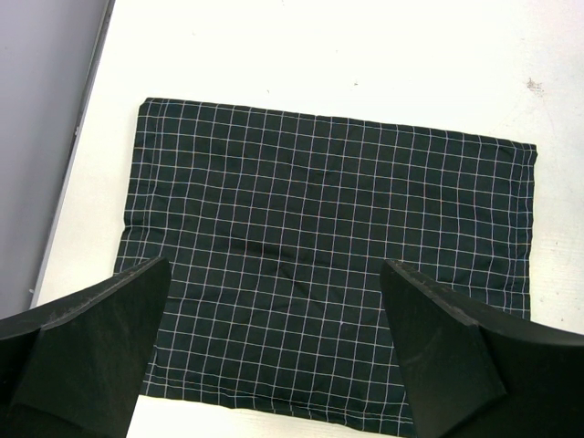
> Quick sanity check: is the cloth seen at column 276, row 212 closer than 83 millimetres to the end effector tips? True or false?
False.
